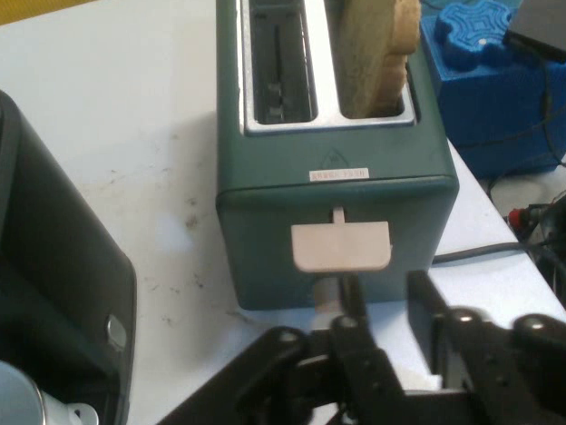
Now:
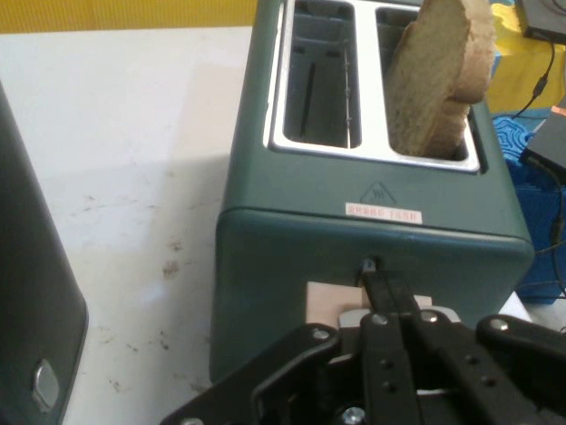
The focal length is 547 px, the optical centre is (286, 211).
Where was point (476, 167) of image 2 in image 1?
[412, 118]
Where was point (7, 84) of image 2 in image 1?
[15, 77]
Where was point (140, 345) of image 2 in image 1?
[180, 287]
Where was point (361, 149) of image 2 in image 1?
[318, 120]
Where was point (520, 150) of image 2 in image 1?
[502, 31]
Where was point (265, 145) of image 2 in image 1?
[241, 132]
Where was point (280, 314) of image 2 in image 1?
[279, 255]
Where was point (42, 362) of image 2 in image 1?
[109, 317]
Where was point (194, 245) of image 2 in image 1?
[207, 198]
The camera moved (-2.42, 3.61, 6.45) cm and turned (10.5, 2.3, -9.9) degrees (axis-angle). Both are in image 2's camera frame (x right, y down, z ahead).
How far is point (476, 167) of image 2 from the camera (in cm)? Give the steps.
Match in image 1: (412, 118)
Lens distortion: small
Without the rotation = (412, 118) rotated by (-10.5, -2.3, 9.9) degrees = (393, 240)
Parallax in x = 393 - 476 = -83 px
Pixels from centre = 393 - 286 = 107 px
Depth = (focal length * move right - pixels from centre * move ahead) / parallax = (547 * (-2.42) - 107 * 6.45) / (-83) = (-1323.74 - 690.15) / (-83) = -2013.89 / (-83) = 24.3 cm
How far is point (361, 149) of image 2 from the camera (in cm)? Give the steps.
Match in image 1: (318, 120)
Lens distortion: small
Without the rotation = (318, 120) rotated by (-10.5, -2.3, 9.9) degrees = (302, 226)
Parallax in y = 226 - 149 = 77 px
Pixels from centre = 226 - 211 = 15 px
Depth = (focal length * move down - pixels from centre * move ahead) / parallax = (547 * 3.61 - 15 * 6.45) / 77 = (1974.67 - 96.75) / 77 = 1877.92 / 77 = 24.4 cm
